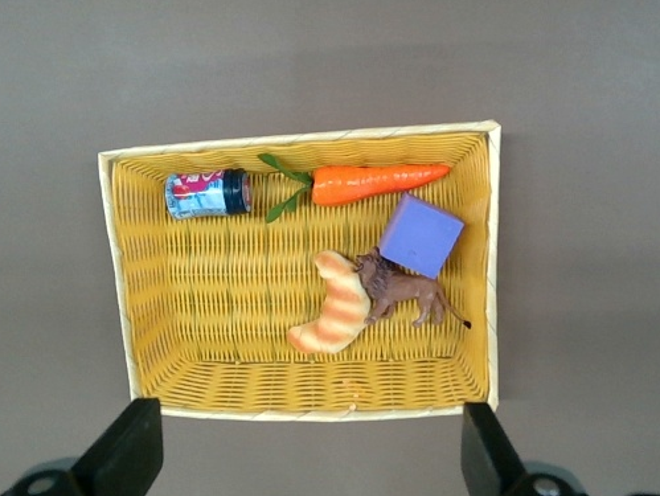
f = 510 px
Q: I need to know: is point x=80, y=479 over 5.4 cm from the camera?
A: Yes
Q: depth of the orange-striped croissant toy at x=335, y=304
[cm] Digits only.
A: 54.8
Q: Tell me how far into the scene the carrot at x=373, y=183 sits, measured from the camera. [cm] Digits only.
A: 51.7
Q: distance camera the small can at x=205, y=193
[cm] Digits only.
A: 51.8
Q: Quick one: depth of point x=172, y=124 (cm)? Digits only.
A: 56.0
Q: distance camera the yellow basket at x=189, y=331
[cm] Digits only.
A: 60.6
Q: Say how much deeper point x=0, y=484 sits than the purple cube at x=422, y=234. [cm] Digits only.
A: 18.6
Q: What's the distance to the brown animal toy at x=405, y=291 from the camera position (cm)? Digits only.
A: 53.4
